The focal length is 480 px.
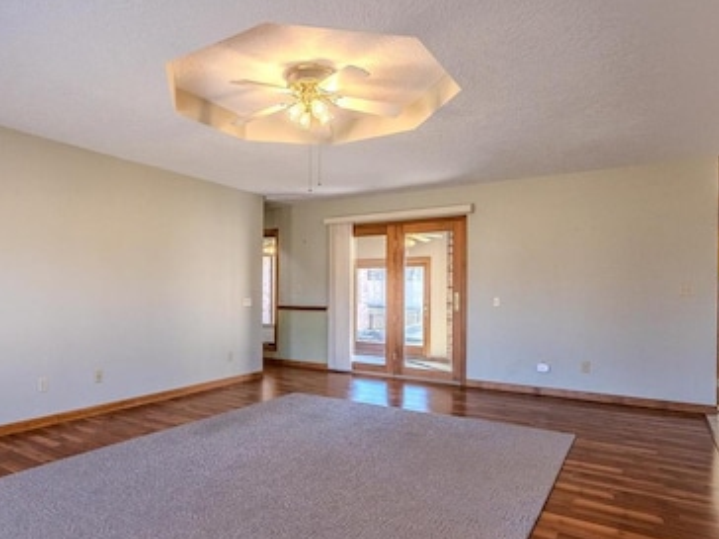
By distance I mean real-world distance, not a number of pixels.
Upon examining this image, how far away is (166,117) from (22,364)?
7.72ft

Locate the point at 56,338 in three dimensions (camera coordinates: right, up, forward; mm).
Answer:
(-2684, -611, 3909)

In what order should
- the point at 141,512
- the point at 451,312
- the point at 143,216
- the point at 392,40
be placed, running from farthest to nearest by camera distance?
the point at 451,312
the point at 143,216
the point at 392,40
the point at 141,512

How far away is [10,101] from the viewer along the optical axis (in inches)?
121

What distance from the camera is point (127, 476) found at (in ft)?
8.90

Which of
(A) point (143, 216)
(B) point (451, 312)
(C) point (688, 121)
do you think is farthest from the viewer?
(B) point (451, 312)

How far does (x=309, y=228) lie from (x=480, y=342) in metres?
2.99

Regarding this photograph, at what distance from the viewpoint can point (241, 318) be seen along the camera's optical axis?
615cm

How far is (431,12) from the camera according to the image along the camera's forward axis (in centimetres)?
233

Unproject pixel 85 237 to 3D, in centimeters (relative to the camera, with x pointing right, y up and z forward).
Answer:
(-256, 29, 419)

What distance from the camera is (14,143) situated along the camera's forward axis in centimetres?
363

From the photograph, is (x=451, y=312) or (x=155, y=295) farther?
(x=451, y=312)

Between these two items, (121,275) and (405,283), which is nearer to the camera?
(121,275)

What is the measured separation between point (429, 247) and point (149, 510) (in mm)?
4913

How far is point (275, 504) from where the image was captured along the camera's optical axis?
2451mm

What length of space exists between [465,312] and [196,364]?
131 inches

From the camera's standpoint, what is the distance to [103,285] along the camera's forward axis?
4340 mm

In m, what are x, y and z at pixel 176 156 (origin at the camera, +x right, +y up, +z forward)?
(-1.79, 1.08, 4.51)

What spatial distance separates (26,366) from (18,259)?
89cm

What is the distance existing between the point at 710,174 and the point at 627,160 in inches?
28.3

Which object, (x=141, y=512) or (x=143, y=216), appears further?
(x=143, y=216)

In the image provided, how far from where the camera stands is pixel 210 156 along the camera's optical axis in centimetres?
454

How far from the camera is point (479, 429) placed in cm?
410
